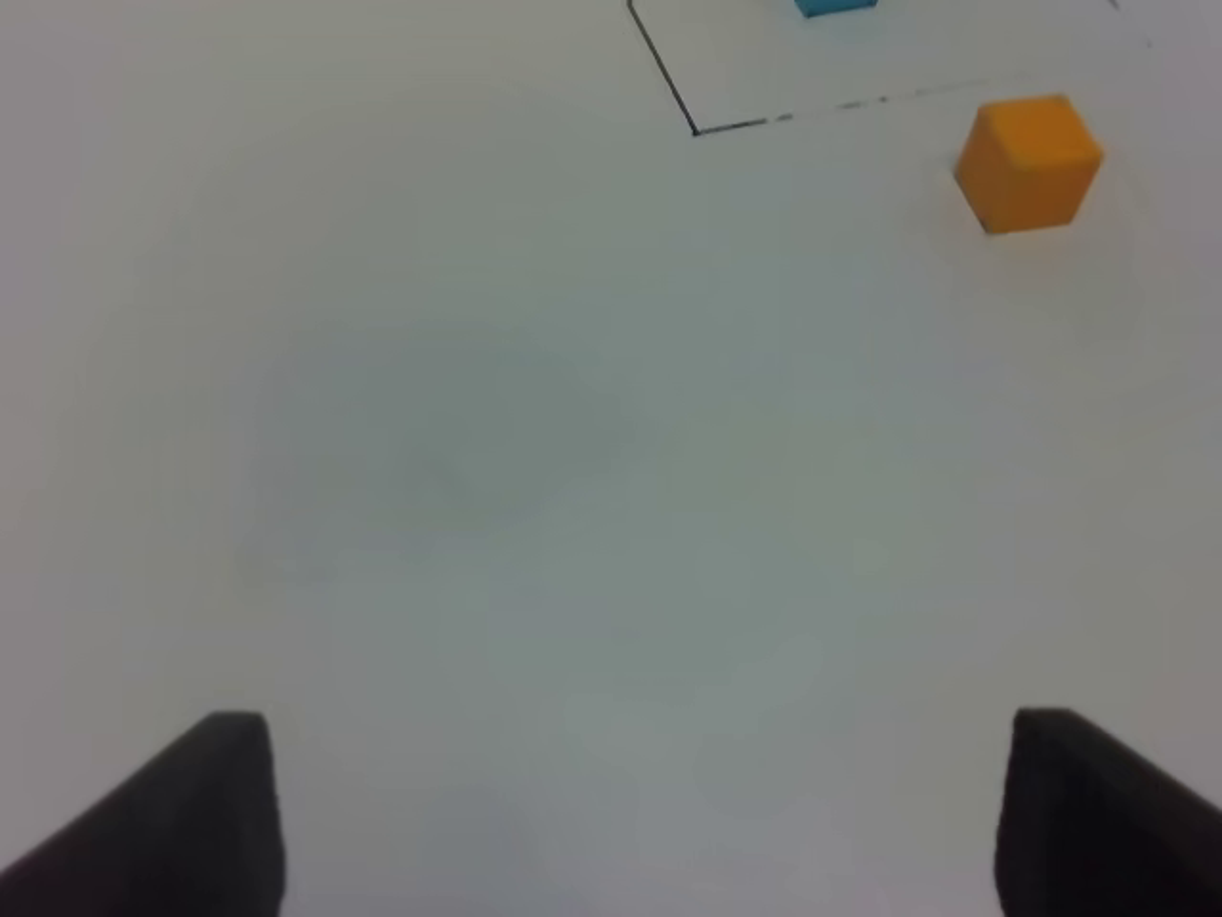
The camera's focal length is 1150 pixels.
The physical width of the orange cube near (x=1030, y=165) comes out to 6.1 centimetres.
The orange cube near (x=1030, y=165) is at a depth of 47.1 centimetres.
